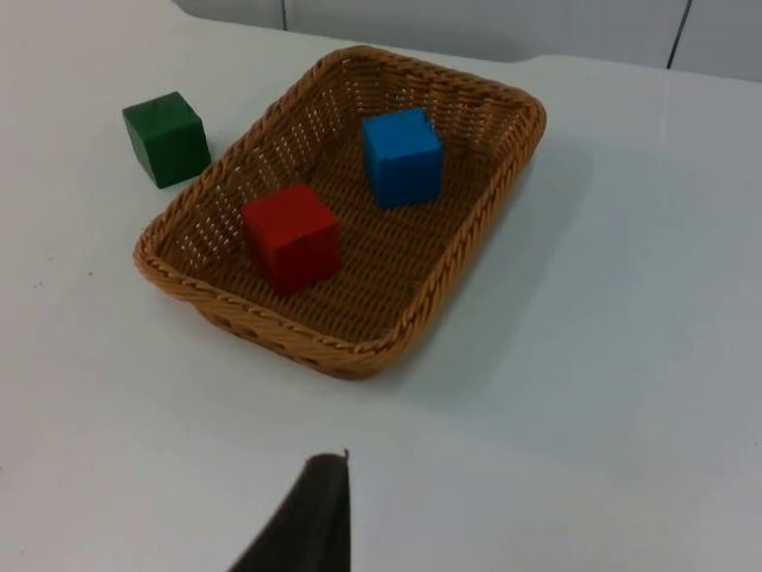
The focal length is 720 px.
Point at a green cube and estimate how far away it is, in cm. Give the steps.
Pixel: (168, 136)
Opposite edges: (155, 97), (183, 181)
Apparent size = √((183 - 155)² + (181 - 97)²) = 89 px
Real size ≈ 6.9 cm
Depth = focal length × real size / apparent size = 720 × 6.9 / 89 = 55.8 cm
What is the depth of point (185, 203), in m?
0.49
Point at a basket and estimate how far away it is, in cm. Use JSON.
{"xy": [287, 337], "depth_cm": 42.2}
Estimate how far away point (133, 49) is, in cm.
73.6
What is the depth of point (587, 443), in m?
0.44
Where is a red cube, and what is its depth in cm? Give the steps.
Pixel: (292, 236)
Opposite edges: (271, 193), (316, 283)
Apparent size = √((316 - 271)² + (283 - 193)²) = 101 px
Real size ≈ 6.9 cm
Depth = focal length × real size / apparent size = 720 × 6.9 / 101 = 49.2 cm
